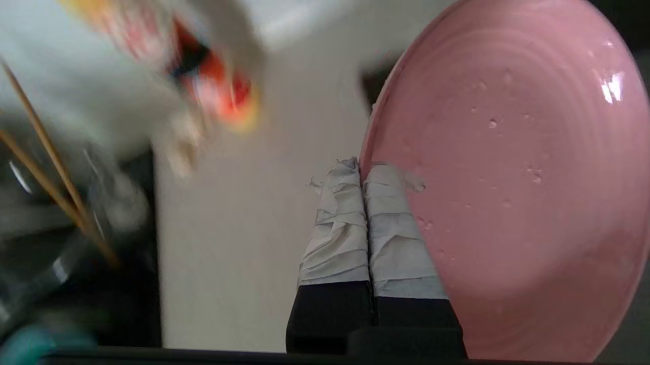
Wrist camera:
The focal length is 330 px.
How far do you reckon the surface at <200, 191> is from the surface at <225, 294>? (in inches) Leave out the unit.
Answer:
4.8
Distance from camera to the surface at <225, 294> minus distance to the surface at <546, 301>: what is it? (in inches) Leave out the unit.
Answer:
5.4
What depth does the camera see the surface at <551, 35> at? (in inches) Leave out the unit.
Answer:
6.8
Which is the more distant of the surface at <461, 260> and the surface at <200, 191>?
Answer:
surface at <200, 191>
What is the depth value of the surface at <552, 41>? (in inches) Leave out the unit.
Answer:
6.9
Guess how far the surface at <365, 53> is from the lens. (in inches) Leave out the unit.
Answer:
14.1
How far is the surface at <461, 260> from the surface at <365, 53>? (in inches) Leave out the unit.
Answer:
10.2
